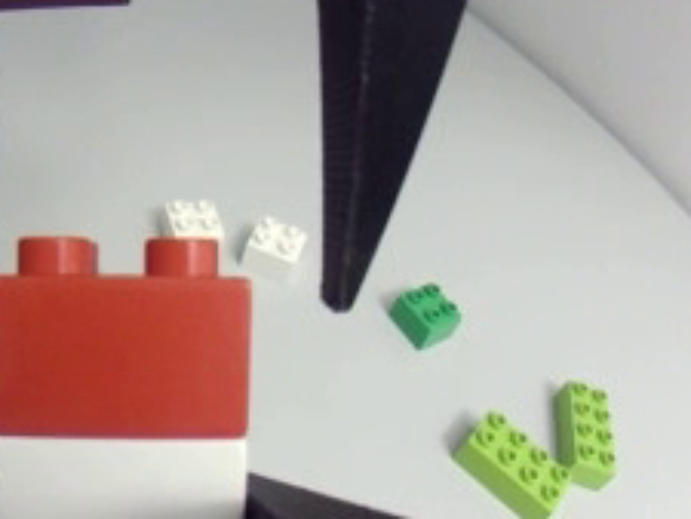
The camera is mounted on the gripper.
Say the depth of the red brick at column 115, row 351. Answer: 7.5 centimetres
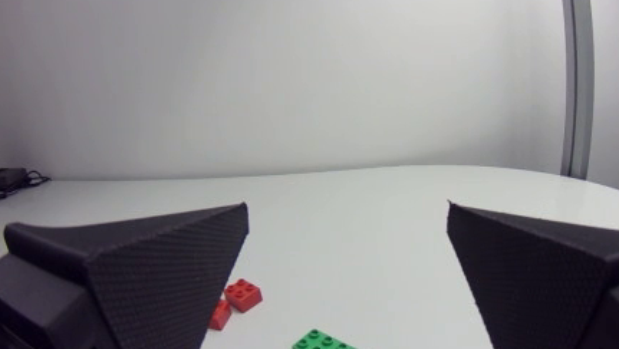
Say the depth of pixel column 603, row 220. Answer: 35.6 centimetres
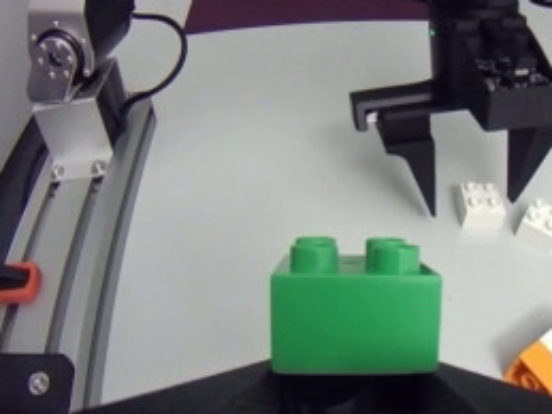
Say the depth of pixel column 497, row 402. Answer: 5.9 centimetres
